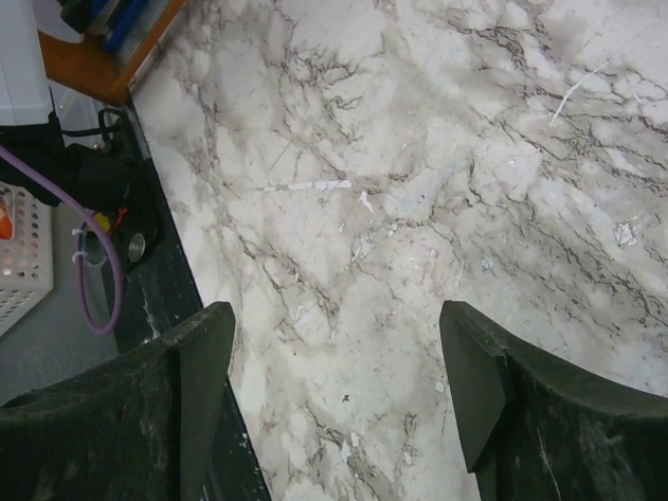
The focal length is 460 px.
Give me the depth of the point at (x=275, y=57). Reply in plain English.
Measured from the camera, the point at (x=275, y=57) is 406 mm away.
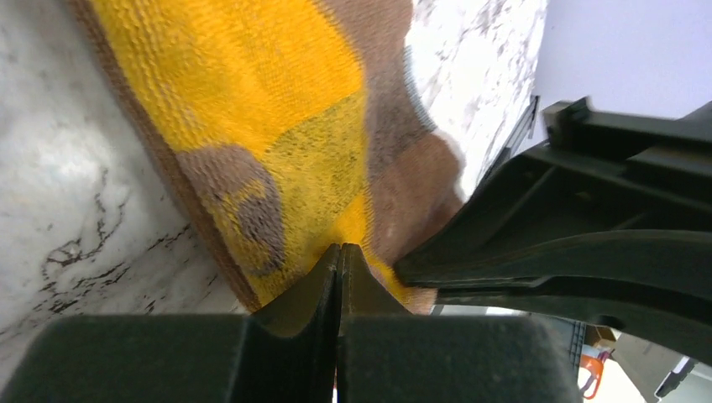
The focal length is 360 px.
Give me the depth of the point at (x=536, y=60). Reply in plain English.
Measured from the camera, the point at (x=536, y=60) is 611 mm away.
